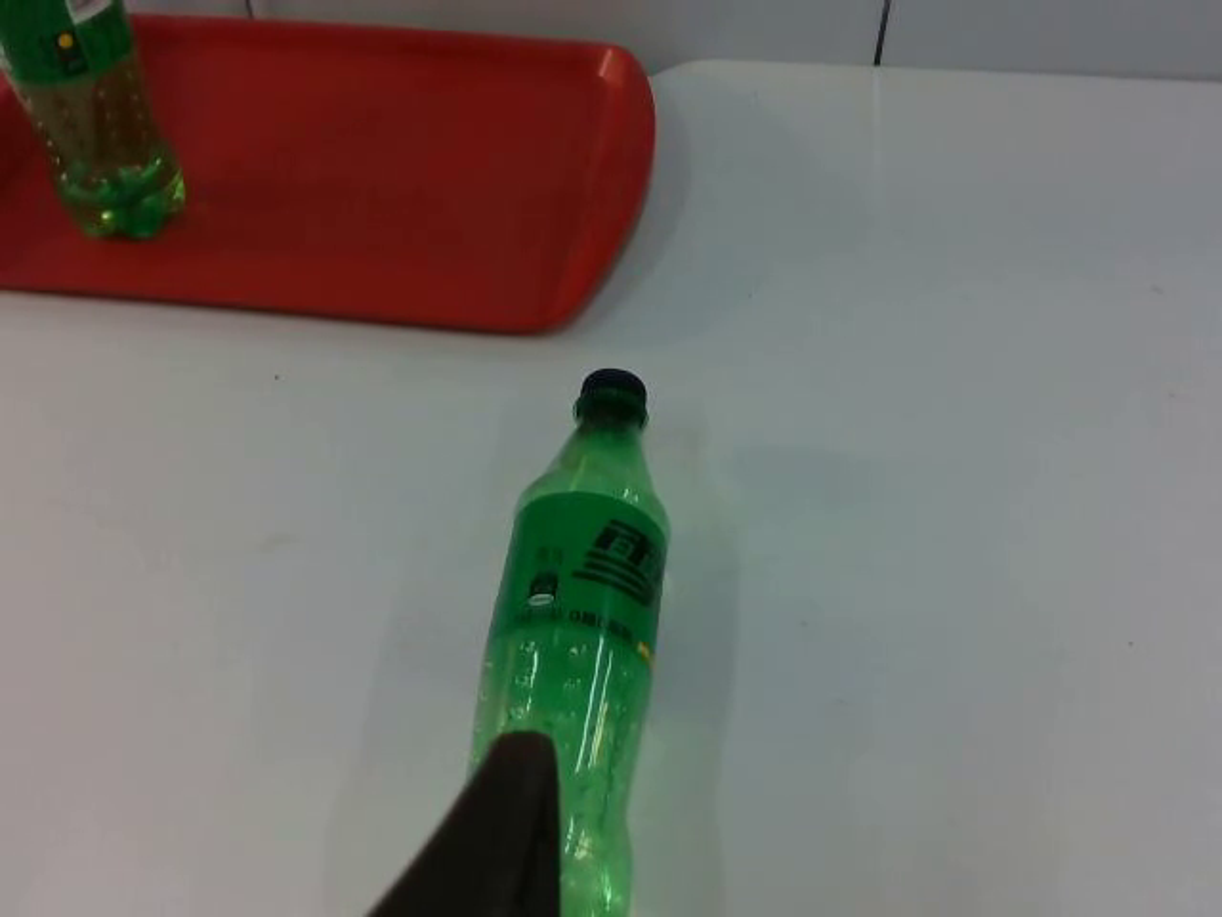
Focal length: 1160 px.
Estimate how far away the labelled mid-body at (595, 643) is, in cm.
40.7
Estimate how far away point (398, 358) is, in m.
0.561
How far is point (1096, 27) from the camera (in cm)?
70.1
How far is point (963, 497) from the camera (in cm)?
50.2
